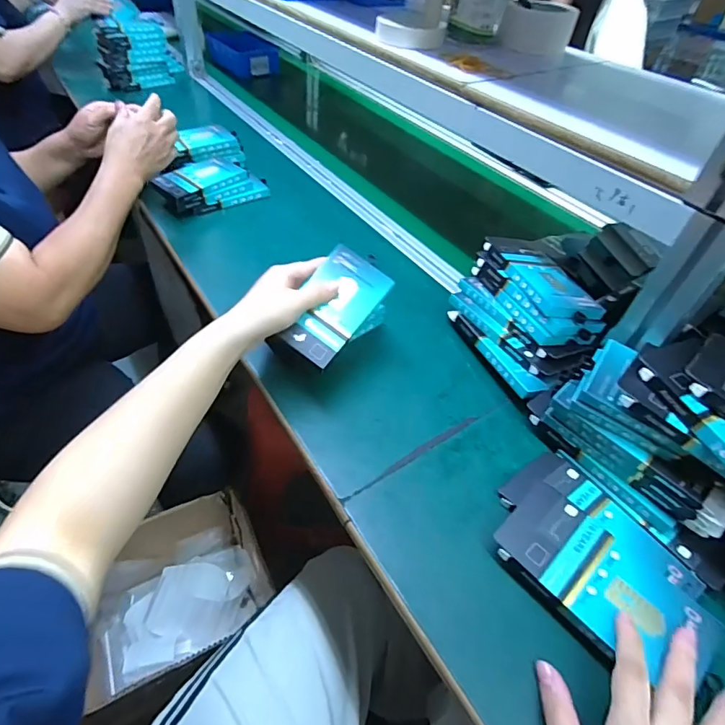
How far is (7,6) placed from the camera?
981 mm

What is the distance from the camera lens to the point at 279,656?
0.516m

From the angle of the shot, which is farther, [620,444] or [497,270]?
[497,270]

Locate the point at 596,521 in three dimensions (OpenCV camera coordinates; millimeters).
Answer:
(200, 135, 409)

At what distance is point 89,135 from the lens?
67.8cm

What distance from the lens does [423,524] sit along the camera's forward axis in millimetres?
417

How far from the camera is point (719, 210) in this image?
31.2 cm

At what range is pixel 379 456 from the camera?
0.462m

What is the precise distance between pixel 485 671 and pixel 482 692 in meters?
0.013

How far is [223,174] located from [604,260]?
1.861ft

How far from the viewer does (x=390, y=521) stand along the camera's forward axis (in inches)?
16.37

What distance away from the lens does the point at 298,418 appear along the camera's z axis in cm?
47.8

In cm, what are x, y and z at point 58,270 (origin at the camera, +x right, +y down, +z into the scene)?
(-36.7, -11.1, 52.9)

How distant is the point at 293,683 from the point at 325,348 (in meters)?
0.357

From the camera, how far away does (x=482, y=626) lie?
0.372 metres

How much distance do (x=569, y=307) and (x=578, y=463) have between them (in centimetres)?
16.3

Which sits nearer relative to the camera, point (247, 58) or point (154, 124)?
point (154, 124)

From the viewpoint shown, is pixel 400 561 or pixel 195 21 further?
pixel 195 21

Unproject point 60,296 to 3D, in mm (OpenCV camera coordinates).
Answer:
(-372, -81, 542)

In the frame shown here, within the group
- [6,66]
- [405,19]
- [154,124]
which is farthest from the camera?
[6,66]

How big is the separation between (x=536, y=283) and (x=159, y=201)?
22.62 inches

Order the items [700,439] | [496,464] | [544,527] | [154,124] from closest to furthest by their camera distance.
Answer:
[700,439], [544,527], [496,464], [154,124]

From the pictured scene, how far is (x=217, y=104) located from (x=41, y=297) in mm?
852
